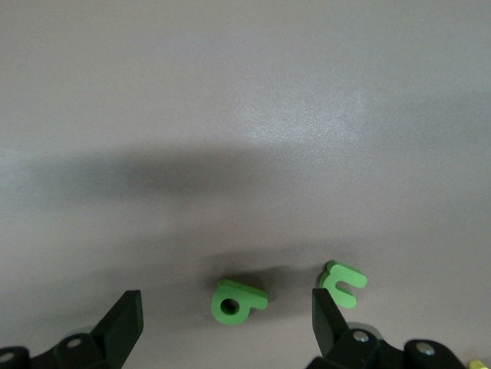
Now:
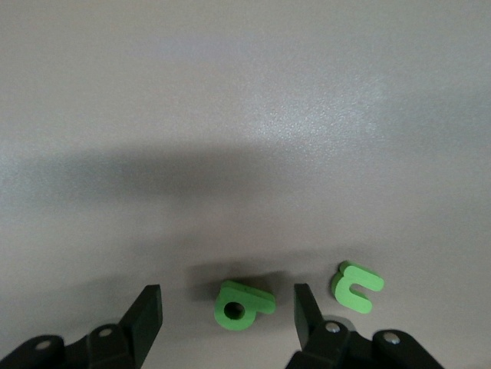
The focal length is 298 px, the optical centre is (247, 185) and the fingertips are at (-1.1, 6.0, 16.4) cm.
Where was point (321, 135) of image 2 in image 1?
[309, 145]
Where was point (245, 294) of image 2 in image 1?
[240, 292]
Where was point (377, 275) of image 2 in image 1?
[361, 273]
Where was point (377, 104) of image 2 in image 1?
[360, 116]
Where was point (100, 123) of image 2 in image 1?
[102, 124]
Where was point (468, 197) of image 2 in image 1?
[444, 201]
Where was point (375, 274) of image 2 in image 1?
[359, 273]
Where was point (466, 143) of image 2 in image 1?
[441, 151]
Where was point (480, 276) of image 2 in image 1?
[456, 273]
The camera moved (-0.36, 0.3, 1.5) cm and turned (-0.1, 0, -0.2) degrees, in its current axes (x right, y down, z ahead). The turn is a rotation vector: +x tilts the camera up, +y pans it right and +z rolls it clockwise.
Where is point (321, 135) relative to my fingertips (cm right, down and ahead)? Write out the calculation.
Match in image 1: (309, 145)
Lens distortion: small
With the camera's turn undone = (309, 145) rotated by (0.1, 0, 0.2) degrees = (309, 145)
Disparity in x = 309 - 321 = -12 px
Pixels from centre = 309 - 247 = 62 px
Depth = (focal length * move right - pixels from centre * move ahead) / disparity = (298 * (-0.36) - 62 * 1.5) / (-12) = (-107.28 - 93) / (-12) = -200.28 / (-12) = 16.7 cm
Right of the camera = (x - centre x) * depth / focal length = (321 - 247) * 16.7 / 298 = 4.1 cm
Down from the camera = (y - centre y) * depth / focal length = (135 - 185) * 16.7 / 298 = -2.8 cm
From the fingertips = (right, down, depth) - fingertips = (4.1, -2.8, 16.7) - (-1.1, 6.0, 16.4) = (5.2, -8.8, 0.3) cm
Would closing now pinch that exact spot? no
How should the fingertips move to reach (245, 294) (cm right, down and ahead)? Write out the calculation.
Match in image 1: (240, 292)
Lens distortion: small
With the camera's turn undone = (240, 292) rotated by (0.1, 0, 0.2) degrees = (240, 291)
Disparity in x = 240 - 245 = -5 px, too small to triangulate
Estimated depth: about 16.3 cm
Right of the camera = (x - centre x) * depth / focal length = (245 - 247) * 16.3 / 298 = -0.1 cm
Down from the camera = (y - centre y) * depth / focal length = (294 - 185) * 16.3 / 298 = 6.0 cm
From the fingertips = (right, down, depth) - fingertips = (-0.1, 6.0, 16.3) - (-1.1, 6.0, 16.4) = (1.0, 0.0, -0.1) cm
Would closing now pinch that exact spot? yes
